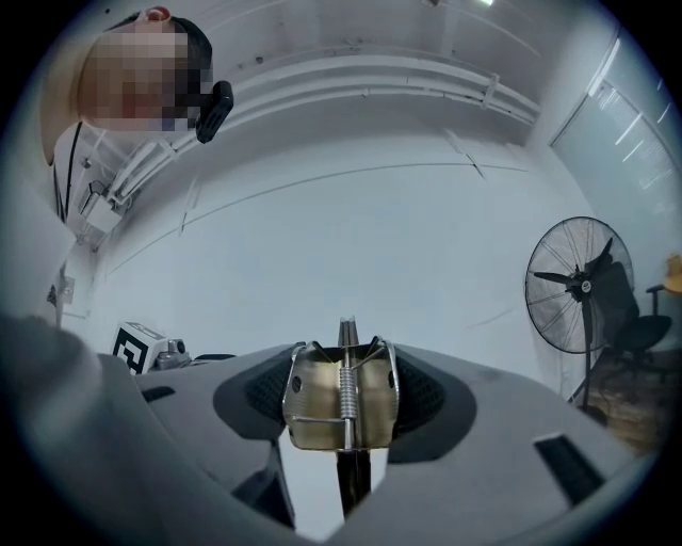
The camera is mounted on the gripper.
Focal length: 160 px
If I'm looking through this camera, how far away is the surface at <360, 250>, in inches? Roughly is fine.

around 33 in

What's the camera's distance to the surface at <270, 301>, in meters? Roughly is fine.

around 0.80 m

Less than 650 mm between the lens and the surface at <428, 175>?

no

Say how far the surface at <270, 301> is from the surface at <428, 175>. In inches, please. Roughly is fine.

around 52 in

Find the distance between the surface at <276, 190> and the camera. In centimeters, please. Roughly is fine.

around 104 cm

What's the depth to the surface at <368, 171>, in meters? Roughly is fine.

around 1.03 m

